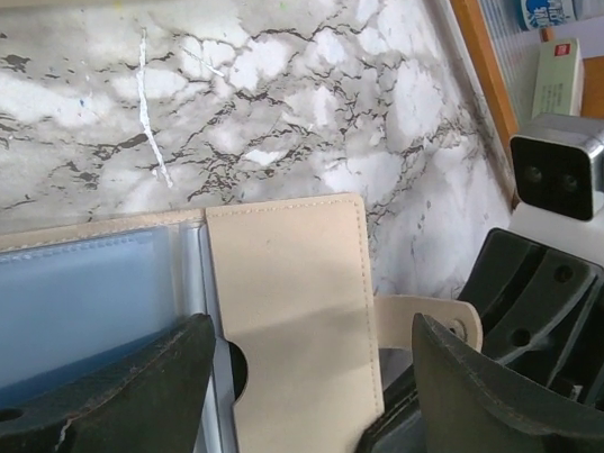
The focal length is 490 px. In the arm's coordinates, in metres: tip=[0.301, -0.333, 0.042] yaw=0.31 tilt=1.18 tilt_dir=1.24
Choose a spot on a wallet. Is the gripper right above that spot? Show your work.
Wallet: at (306, 322)
Going straight down, the gripper lands at: (273, 320)
Offset right in the picture ≈ 0.011 m
Offset up in the picture ≈ -0.001 m
Picture right, in the arm's axes = (cos(yaw), sin(yaw)) = (cos(0.31), sin(0.31)) = (0.952, 0.305)
Picture up, in the arm's axes = (-sin(yaw), cos(yaw)) = (-0.305, 0.952)
Move = offset right × picture right + offset up × picture up = 0.011 × (0.952, 0.305) + (-0.001) × (-0.305, 0.952) = (0.011, 0.002) m
New position = tip + move = (0.301, -0.333) + (0.011, 0.002) = (0.312, -0.331) m
Length of the move = √(0.011² + 0.002²) = 0.011 m
Lined up (within 0.02 m)? 0.011 < 0.02, so yes
